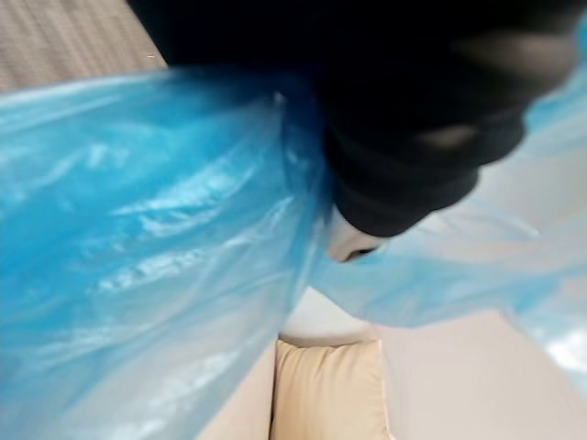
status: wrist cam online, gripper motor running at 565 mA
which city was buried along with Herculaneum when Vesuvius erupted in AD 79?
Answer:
Pompeii
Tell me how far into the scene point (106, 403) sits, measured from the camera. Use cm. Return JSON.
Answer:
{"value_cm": 11.5}
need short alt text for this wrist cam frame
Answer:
Translucent blue plastic near a beige cushion
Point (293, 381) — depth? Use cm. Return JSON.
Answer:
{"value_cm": 74.7}
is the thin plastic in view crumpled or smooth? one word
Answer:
Crumpled
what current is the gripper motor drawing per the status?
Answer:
The gripper motor is drawing 565 mA.
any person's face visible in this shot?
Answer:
No, no face visible
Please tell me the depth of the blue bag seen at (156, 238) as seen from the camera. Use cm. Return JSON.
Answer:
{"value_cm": 10.1}
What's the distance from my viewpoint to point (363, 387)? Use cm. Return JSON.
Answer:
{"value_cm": 77.3}
